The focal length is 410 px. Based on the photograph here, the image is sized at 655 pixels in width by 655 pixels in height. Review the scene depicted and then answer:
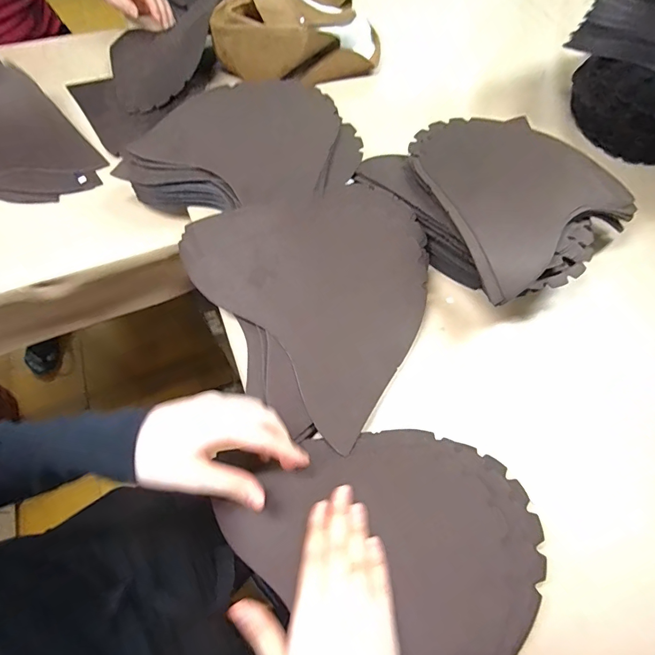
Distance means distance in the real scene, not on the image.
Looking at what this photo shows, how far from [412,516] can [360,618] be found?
3.34 inches

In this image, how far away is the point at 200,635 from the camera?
43.6 cm

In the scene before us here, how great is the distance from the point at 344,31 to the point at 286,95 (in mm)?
205

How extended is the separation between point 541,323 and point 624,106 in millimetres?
319

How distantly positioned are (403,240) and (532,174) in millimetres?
163

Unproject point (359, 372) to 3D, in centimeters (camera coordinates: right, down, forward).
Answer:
(3.2, 4.5, 41.1)

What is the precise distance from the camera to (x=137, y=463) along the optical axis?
28.9 cm

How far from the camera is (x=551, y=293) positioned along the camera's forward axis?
1.579 ft

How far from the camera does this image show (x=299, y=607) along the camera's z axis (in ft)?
0.977

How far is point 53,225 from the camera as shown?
56.9cm

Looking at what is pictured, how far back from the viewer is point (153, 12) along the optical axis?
2.135 feet

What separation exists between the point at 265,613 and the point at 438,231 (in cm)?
38.3

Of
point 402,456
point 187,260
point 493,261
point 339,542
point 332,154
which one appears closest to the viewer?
point 339,542

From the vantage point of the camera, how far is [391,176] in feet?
1.569

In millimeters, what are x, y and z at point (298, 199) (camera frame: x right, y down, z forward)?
(-33, -146, 471)

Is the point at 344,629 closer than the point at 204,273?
Yes

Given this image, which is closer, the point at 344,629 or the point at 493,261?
the point at 344,629

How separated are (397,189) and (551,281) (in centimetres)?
19.3

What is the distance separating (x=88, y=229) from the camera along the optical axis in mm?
577

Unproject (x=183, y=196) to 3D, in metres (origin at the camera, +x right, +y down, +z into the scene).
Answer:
(-0.177, -0.162, 0.505)

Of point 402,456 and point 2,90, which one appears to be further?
point 2,90

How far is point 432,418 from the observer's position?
412 mm

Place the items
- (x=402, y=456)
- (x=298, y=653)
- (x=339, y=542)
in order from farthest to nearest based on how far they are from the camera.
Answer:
(x=402, y=456) > (x=339, y=542) > (x=298, y=653)
